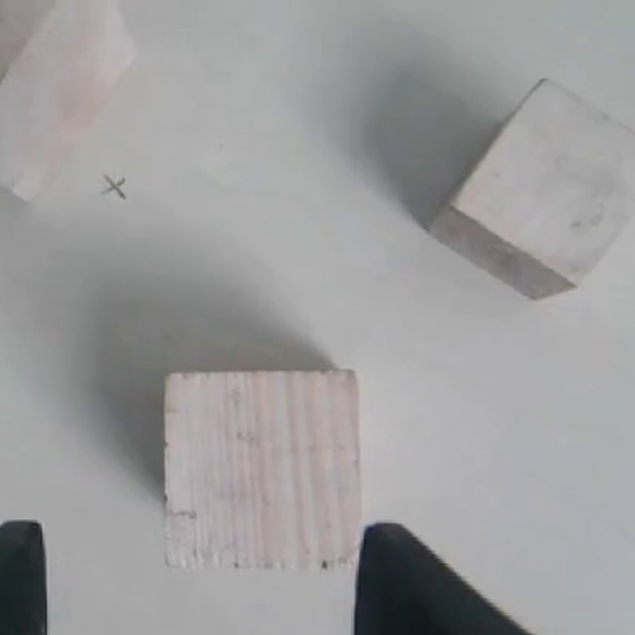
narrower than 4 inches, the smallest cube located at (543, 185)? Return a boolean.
true
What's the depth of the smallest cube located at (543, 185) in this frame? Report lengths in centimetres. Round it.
20
